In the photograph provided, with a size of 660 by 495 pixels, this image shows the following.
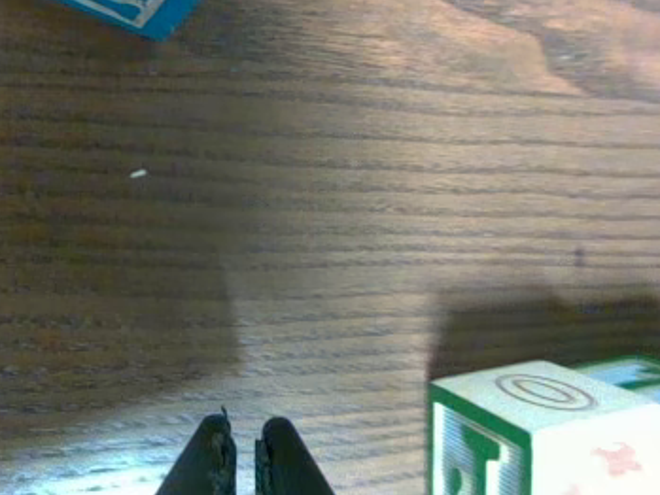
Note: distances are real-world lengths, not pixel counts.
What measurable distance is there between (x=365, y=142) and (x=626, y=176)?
70 millimetres

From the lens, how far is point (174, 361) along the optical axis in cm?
10.6

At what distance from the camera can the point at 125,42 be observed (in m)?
0.096

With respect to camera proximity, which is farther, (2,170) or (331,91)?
(331,91)

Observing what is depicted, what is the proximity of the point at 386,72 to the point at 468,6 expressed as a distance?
0.024m

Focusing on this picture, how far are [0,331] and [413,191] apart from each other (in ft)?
0.262

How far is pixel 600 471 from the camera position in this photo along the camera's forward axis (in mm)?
112

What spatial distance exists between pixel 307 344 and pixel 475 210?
46 millimetres

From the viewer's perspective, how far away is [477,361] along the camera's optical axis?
0.138 m

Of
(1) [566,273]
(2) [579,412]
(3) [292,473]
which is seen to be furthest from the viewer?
(1) [566,273]

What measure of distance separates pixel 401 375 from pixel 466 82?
6.1 cm

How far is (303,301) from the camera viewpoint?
0.116m

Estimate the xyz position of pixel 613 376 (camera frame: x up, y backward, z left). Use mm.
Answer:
(-27, -139, -59)

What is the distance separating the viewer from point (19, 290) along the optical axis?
9.3cm

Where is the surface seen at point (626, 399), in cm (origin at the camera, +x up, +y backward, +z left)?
(-2.8, -12.0, -5.3)

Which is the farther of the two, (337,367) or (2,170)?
(337,367)

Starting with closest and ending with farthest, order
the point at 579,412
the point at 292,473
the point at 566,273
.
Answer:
1. the point at 292,473
2. the point at 579,412
3. the point at 566,273

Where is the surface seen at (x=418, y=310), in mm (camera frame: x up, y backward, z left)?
(-13, -129, -18)

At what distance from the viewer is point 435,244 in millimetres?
129

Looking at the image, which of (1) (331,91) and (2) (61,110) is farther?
(1) (331,91)

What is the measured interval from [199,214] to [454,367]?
0.065 meters

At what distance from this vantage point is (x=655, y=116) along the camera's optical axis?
155 millimetres

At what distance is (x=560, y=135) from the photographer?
0.141 meters
